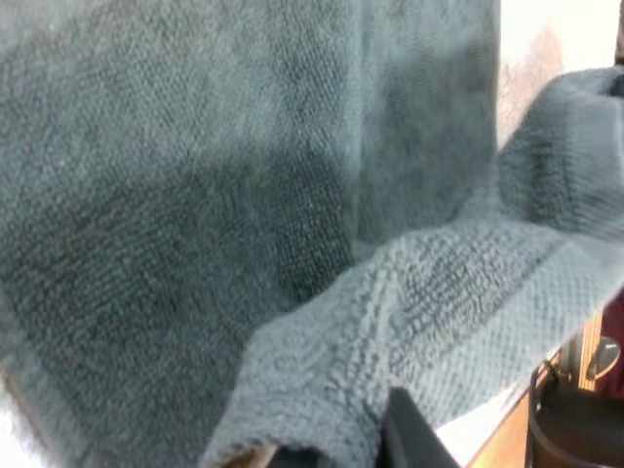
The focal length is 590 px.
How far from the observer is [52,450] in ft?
0.379

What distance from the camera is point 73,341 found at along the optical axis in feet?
0.317

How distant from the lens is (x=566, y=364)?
505mm

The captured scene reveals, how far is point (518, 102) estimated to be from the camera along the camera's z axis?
1.151 feet

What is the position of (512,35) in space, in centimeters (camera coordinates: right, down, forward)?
(10.3, -11.4, 32.5)

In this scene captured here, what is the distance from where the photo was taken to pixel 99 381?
101 millimetres

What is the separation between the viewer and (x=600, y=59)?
490 millimetres

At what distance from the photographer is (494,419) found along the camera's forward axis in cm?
39.9

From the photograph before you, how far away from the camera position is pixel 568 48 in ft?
1.358

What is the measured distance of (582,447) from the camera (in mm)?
449

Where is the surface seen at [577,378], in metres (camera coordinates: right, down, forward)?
(0.211, 0.111, 0.496)
